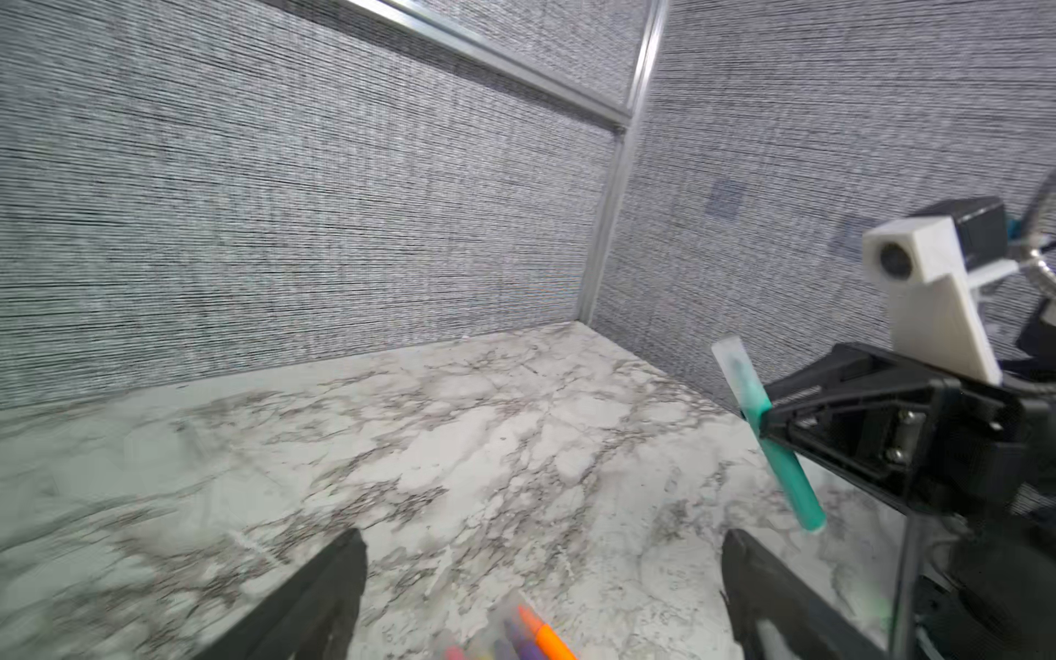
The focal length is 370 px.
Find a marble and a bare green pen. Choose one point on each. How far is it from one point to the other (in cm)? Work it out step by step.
Marble: at (518, 461), depth ≈ 47.5 cm
Bare green pen: at (727, 349), depth ≈ 19.8 cm
Offset in the image plane ≈ 19.3 cm
Depth offset = 47.5 − 19.8 = 27.7 cm
Distance = √(offset in the image plane² + depth offset²) = √(19.3² + 27.7²) = 33.8 cm
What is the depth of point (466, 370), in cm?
63.9
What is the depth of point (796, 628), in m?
0.064
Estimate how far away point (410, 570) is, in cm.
32.7
